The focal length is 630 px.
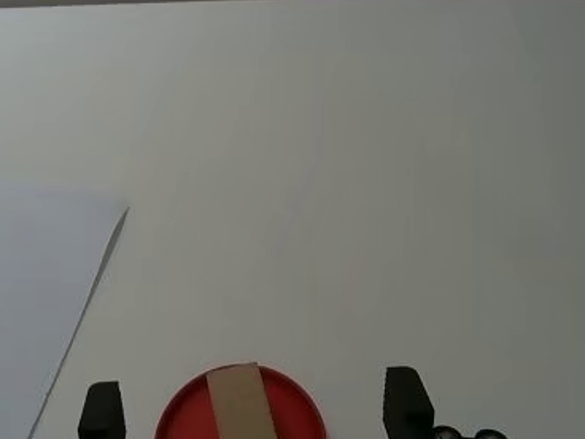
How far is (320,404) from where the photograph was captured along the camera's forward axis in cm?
26.1

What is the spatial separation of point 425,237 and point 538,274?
0.053 m

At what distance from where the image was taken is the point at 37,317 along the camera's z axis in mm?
283

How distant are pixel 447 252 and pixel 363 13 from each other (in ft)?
0.637

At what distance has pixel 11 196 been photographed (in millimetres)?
325

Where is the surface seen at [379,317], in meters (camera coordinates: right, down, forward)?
(0.038, 0.044, 0.284)

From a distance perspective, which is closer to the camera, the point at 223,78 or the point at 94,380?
the point at 94,380

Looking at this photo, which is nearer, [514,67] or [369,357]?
[369,357]

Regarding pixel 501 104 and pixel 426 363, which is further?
pixel 501 104

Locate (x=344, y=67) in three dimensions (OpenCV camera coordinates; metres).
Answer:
(0.030, -0.091, 0.381)

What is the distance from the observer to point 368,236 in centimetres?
30.8

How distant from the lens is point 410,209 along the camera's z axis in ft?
1.042

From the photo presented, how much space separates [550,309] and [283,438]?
5.28 inches

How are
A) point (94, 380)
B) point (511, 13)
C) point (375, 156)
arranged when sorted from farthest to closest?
1. point (511, 13)
2. point (375, 156)
3. point (94, 380)

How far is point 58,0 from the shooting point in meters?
0.453

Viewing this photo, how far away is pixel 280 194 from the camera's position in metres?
0.323

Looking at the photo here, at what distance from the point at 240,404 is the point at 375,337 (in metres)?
0.081

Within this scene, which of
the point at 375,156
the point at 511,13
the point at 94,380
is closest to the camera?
the point at 94,380

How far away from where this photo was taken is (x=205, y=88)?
373mm

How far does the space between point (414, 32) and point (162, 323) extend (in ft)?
0.806

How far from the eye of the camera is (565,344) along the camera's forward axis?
277 millimetres

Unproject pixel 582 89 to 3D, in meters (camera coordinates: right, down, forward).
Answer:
(0.162, -0.073, 0.364)

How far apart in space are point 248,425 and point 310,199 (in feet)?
0.443
